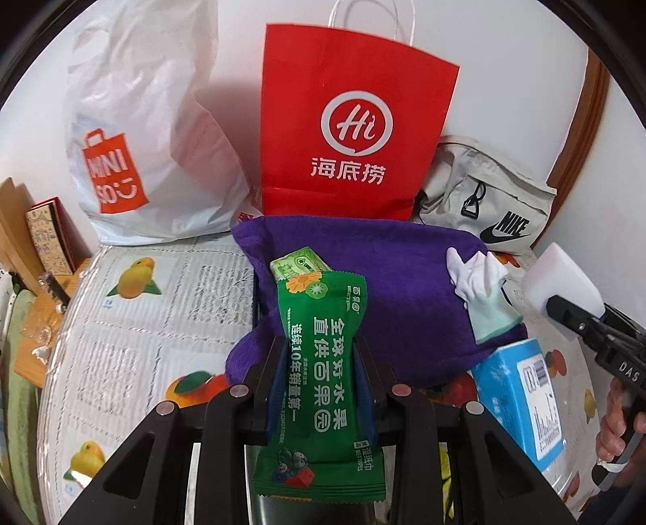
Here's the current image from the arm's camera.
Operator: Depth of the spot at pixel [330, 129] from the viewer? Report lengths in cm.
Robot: The z-distance from the camera to the spot at pixel [330, 129] is 25cm.
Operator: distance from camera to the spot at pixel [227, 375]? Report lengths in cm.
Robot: The spot at pixel [227, 375] sits 19cm from the camera.
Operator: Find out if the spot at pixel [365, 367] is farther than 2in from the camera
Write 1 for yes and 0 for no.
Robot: 1
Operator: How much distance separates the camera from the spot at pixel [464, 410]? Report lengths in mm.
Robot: Relative to the camera, the spot at pixel [464, 410] sits at a depth of 65mm.
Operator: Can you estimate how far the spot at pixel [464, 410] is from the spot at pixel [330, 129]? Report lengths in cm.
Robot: The vector from the spot at pixel [330, 129] to the spot at pixel [464, 410] has a length of 29cm.
